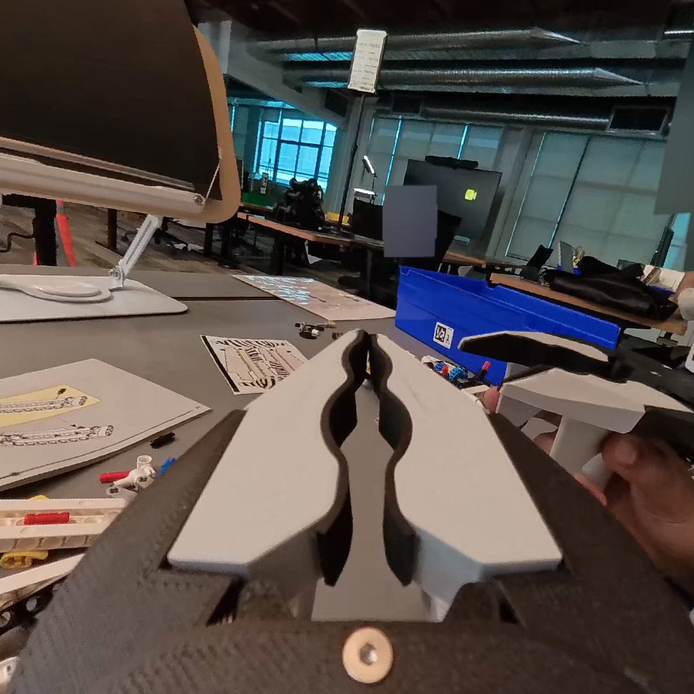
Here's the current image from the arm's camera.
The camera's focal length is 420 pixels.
how about the sticker sheet @ x=255, y=361, is it farther than 10 inches from the camera
Answer: yes
Give the depth of the open instruction booklet @ x=29, y=417 relative to the camera. Roughly is fine.
Answer: 11 inches
how much further back is the white stand @ x=50, y=299 compared to the spot at x=509, y=408
Roughly is fine.
Answer: 10 inches
